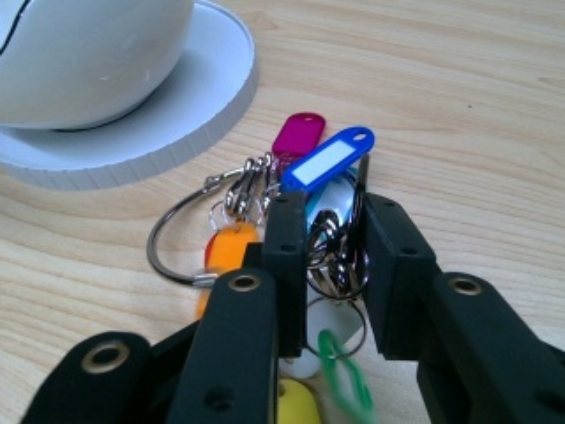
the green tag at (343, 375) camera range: 13.6 centimeters.
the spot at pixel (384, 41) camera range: 25.0 centimeters.
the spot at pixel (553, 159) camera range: 18.4 centimeters.
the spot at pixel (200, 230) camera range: 17.7 centimeters.
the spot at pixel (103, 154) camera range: 19.0 centimeters.
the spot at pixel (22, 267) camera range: 17.4 centimeters.
